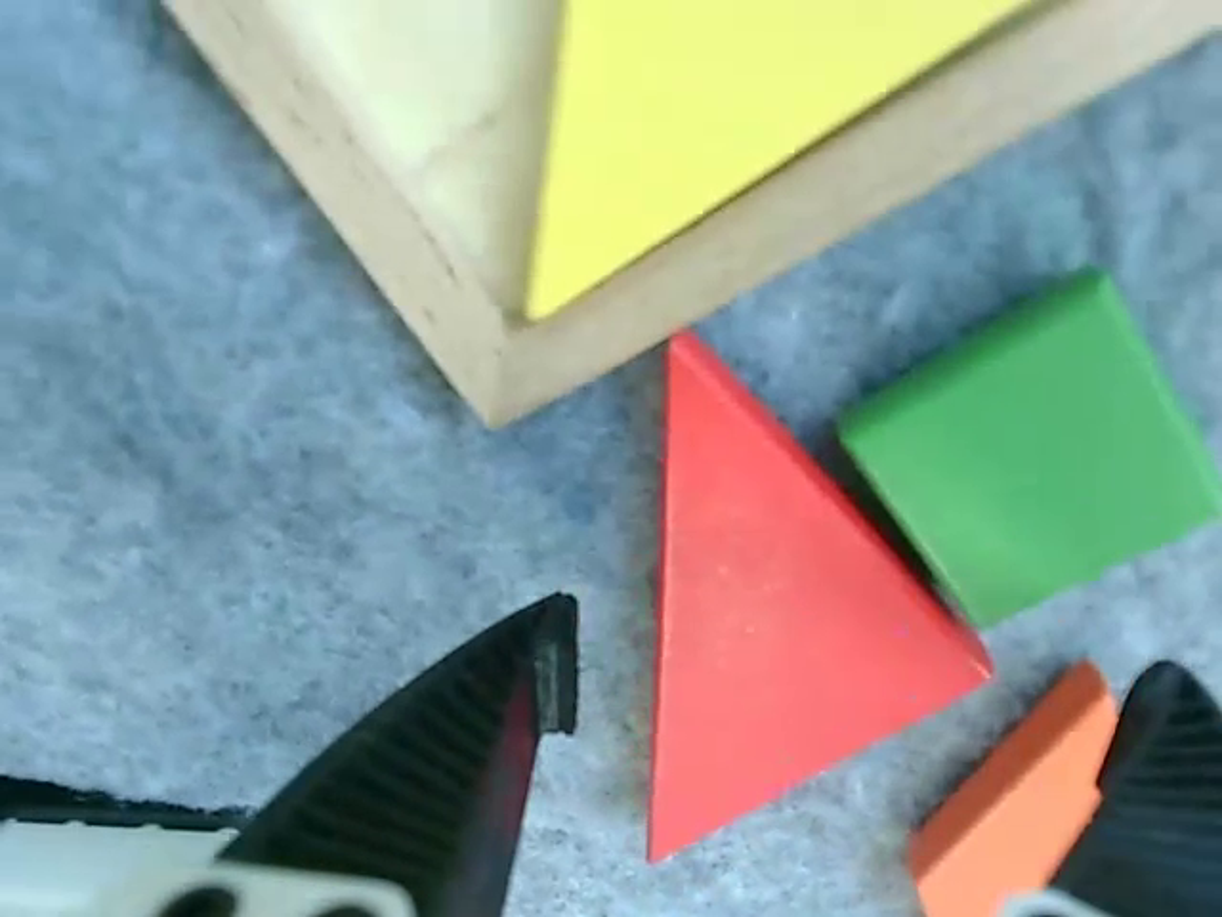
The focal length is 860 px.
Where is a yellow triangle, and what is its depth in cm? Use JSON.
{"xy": [684, 100], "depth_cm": 9.0}
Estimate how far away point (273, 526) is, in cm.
13.2
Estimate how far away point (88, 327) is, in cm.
11.8
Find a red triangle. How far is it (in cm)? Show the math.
Location: (804, 648)
Edges: (662, 595), (940, 606)
Apparent size = sqrt((940 - 662)^2 + (606 - 595)^2) = 278 px
Physical size ≈ 3.9 cm
Depth = focal length * physical size / apparent size = 860 * 3.9 / 278 = 12.1 cm
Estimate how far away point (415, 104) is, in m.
0.10
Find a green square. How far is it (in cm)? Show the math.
Location: (1037, 457)
Edges: (966, 342), (1098, 574)
Apparent size = sqrt((1098 - 966)^2 + (574 - 342)^2) = 267 px
Physical size ≈ 3.6 cm
Depth = focal length * physical size / apparent size = 860 * 3.6 / 267 = 11.6 cm
